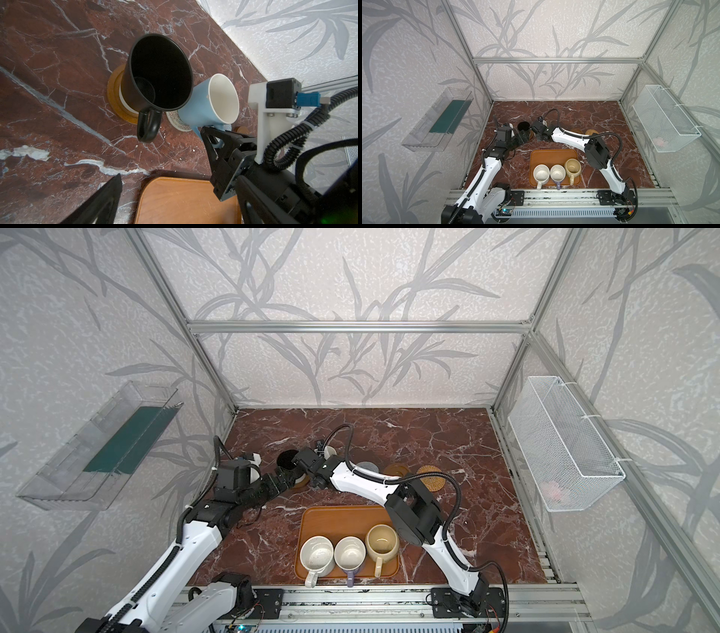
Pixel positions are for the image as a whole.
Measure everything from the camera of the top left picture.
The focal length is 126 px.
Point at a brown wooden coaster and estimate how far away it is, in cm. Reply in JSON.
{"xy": [114, 93], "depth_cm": 20.8}
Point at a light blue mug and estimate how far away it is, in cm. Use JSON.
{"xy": [201, 104], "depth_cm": 20.5}
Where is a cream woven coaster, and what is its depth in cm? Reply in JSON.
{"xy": [174, 122], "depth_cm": 27.0}
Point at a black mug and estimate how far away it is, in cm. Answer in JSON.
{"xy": [161, 77], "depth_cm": 21.8}
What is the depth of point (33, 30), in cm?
16.9
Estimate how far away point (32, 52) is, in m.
0.166
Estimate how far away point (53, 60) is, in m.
0.177
